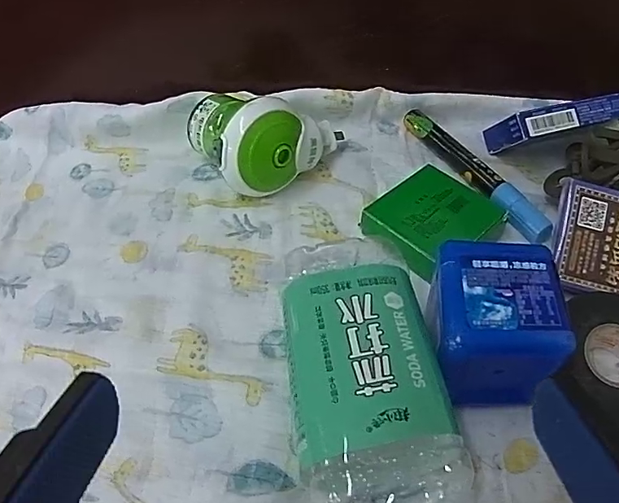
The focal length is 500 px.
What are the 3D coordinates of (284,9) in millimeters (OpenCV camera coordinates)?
(-18, -161, 305)

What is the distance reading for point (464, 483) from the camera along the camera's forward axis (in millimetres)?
176

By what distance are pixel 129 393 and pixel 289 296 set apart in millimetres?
98

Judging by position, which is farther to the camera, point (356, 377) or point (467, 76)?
point (467, 76)

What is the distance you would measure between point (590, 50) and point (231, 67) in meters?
0.27

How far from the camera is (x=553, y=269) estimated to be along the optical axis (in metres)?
0.19

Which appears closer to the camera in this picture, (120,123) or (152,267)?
(152,267)

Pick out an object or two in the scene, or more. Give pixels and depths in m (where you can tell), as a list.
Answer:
- blue plastic box (497, 321): 0.177 m
- small green box (432, 216): 0.265 m
- soda water bottle (371, 378)

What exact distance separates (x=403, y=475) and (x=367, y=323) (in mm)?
59

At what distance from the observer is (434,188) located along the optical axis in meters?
0.28

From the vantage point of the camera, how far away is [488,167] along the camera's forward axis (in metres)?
0.29

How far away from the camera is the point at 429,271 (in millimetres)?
252

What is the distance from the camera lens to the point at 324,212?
0.30 metres

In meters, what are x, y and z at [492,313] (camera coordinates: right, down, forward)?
(0.069, 0.024, 0.180)

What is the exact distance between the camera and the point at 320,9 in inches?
12.00

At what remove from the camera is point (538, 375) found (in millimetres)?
184

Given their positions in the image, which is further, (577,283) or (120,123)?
(120,123)

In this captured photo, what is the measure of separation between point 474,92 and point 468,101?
11 millimetres
